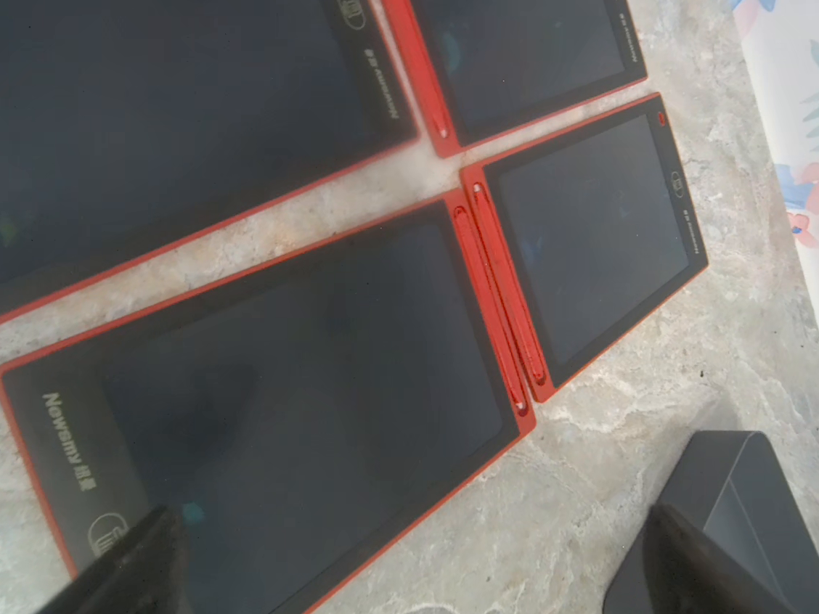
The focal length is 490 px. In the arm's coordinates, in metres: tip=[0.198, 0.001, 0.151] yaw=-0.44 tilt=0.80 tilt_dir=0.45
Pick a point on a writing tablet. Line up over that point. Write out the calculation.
Writing tablet: pixel (293, 403)
Going straight down, the gripper lands at: (242, 410)
Offset right in the picture ≈ 0.023 m
Offset up in the picture ≈ 0.001 m
Picture right, in the arm's axes = (cos(yaw), sin(yaw)) = (cos(-0.44), sin(-0.44)) = (0.905, -0.426)
Picture up, in the arm's axes = (-sin(yaw), cos(yaw)) = (0.426, 0.905)
Move = offset right · picture right + offset up · picture up = 0.023 · (0.905, -0.426) + 0.001 · (0.426, 0.905) = (0.021, -0.009) m
Target = tip + move = (0.198, 0.001) + (0.021, -0.009) = (0.219, -0.008) m
Length of the move = √(0.021² + (-0.009)²) = 0.023 m
Lined up to begin with (within 0.02 m)? 0.023 ≥ 0.02, so no
